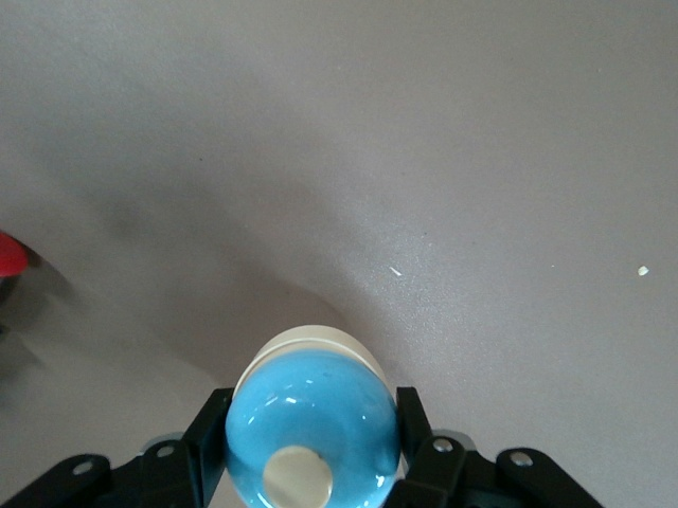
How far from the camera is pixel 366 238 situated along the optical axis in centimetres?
19.4

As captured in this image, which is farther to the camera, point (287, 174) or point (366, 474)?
point (287, 174)

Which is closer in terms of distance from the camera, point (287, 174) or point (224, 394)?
point (224, 394)

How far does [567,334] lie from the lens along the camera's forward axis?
0.206 meters

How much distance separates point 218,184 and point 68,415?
128 millimetres

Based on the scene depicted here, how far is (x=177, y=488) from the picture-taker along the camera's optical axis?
0.090 m

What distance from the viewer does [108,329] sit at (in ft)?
0.613

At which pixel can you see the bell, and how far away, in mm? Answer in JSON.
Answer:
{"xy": [314, 421], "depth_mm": 121}

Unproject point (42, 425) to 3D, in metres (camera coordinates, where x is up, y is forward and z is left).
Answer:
(-0.079, 0.188, 0.138)

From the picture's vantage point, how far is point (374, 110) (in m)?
0.189

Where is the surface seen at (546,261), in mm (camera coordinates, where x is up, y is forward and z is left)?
(-3, 202, -101)

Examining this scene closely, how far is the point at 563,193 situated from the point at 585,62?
63mm

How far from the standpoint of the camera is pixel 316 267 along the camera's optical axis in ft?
0.632

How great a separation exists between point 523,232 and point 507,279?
2.5cm

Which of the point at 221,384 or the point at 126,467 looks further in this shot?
the point at 221,384

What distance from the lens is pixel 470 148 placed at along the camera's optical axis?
0.195m

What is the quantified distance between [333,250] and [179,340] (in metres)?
0.083

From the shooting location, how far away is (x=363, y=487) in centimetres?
12.2
